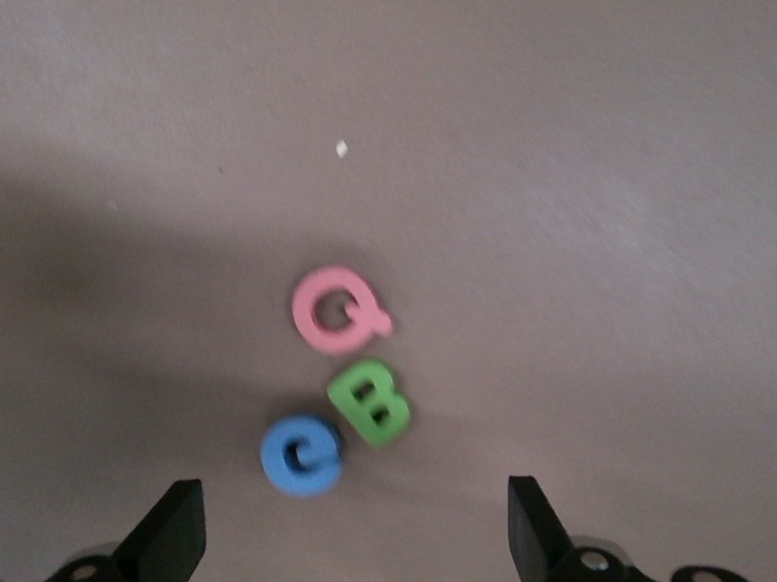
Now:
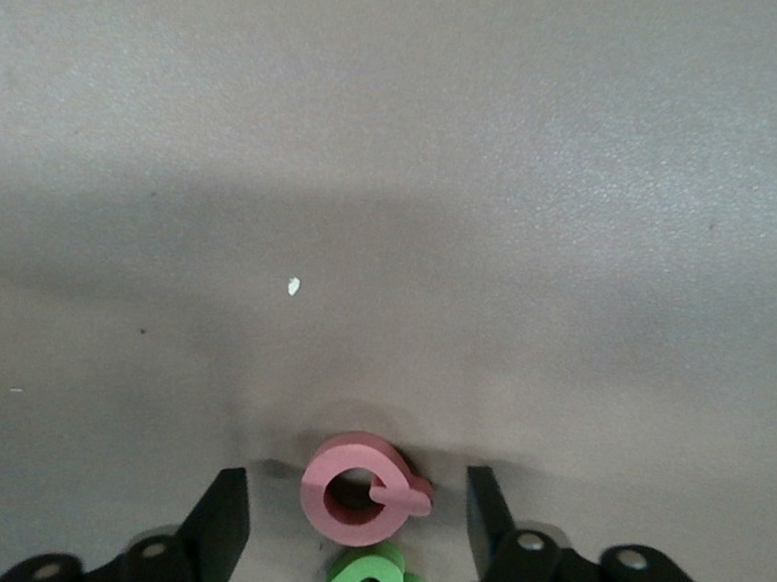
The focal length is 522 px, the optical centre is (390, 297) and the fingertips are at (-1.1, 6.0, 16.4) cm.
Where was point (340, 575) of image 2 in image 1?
[342, 375]
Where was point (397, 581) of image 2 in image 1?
[387, 382]
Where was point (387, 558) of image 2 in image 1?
[380, 362]
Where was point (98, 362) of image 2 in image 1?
[180, 191]
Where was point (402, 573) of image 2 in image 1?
[391, 375]
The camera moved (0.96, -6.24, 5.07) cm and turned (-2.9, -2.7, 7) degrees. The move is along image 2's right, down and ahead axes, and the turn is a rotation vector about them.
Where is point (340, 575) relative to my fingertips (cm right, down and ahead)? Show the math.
Same point in image 1: (342, 375)
Lens distortion: small
With the camera's turn undone = (342, 375) rotated by (2.9, 2.7, -7) degrees = (375, 352)
Shift in y = 352 - 575 = -223 px
Pixels from centre = 352 - 297 = 55 px
Depth = (focal length · move down - pixels from centre · move ahead) / shift = (522 · (-6.24) - 55 · 5.07) / (-223) = (-3257.28 - 278.85) / (-223) = -3536.13 / (-223) = 15.9 cm
Right of the camera = (x - centre x) · depth / focal length = (340 - 390) · 15.9 / 522 = -1.5 cm
Down from the camera = (y - centre y) · depth / focal length = (575 - 297) · 15.9 / 522 = 8.5 cm
From the fingertips = (right, down, depth) - fingertips = (-1.5, 8.5, 15.9) - (-1.1, 6.0, 16.4) = (-0.4, 2.5, -0.5) cm
Between the fingers? no
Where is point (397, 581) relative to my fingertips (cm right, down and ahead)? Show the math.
Same point in image 1: (387, 382)
Lens distortion: small
With the camera's turn undone = (387, 382) rotated by (2.9, 2.7, -7) degrees = (420, 353)
Shift in y = 353 - 581 = -228 px
Pixels from centre = 353 - 297 = 56 px
Depth = (focal length · move down - pixels from centre · move ahead) / shift = (522 · (-6.24) - 56 · 5.07) / (-228) = (-3257.28 - 283.92) / (-228) = -3541.2 / (-228) = 15.5 cm
Right of the camera = (x - centre x) · depth / focal length = (397 - 390) · 15.5 / 522 = 0.2 cm
Down from the camera = (y - centre y) · depth / focal length = (581 - 297) · 15.5 / 522 = 8.4 cm
From the fingertips = (right, down, depth) - fingertips = (0.2, 8.4, 15.5) - (-1.1, 6.0, 16.4) = (1.3, 2.4, -0.9) cm
Between the fingers? no
